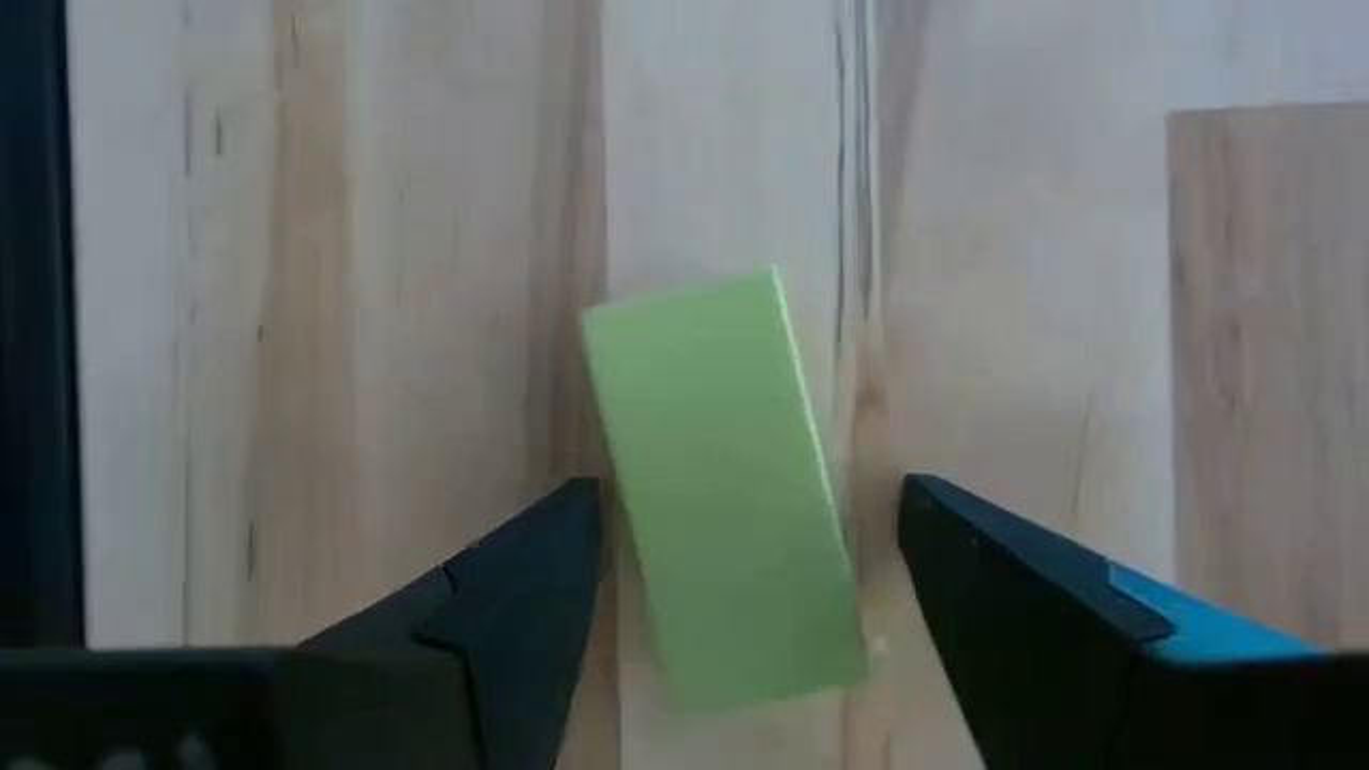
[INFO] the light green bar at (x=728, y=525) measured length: 5.7 cm
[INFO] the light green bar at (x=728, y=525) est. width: 2.7 cm
